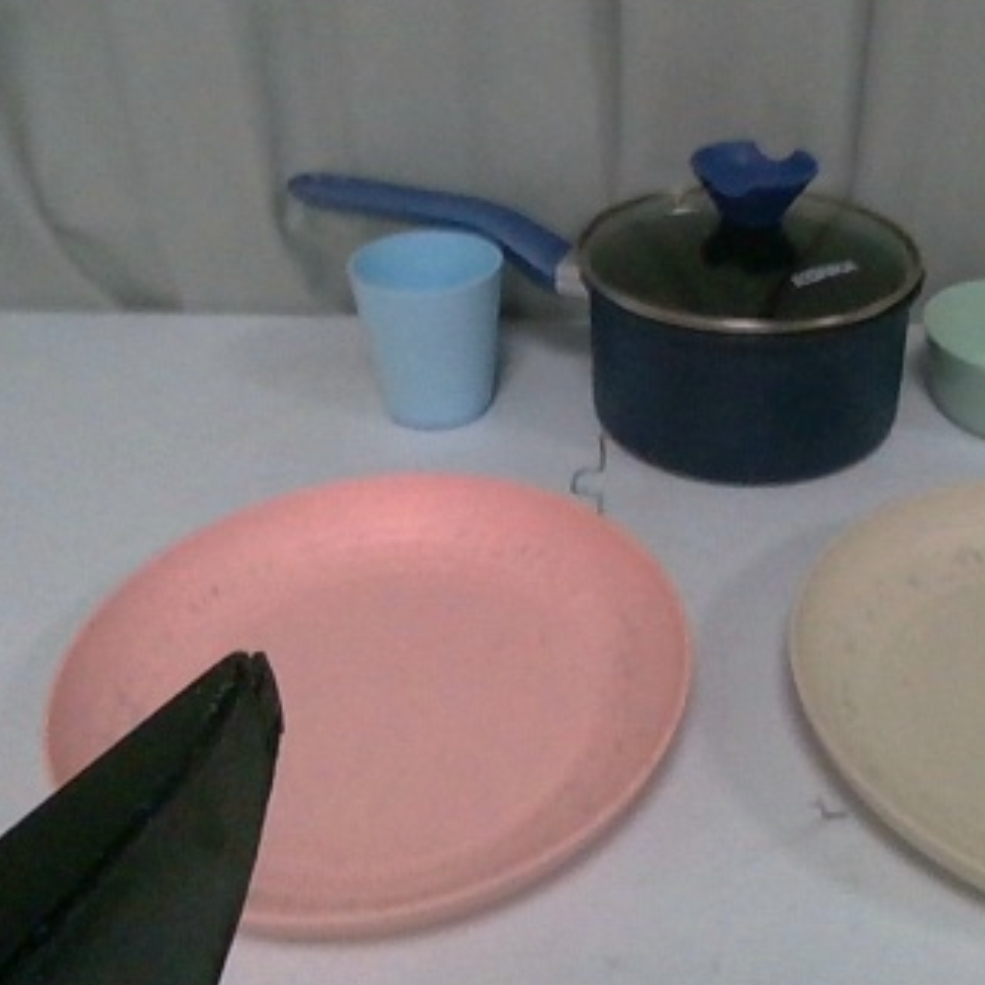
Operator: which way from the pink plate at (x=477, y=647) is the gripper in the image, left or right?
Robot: right
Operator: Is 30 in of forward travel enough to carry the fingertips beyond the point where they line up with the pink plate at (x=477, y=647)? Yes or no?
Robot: Yes.
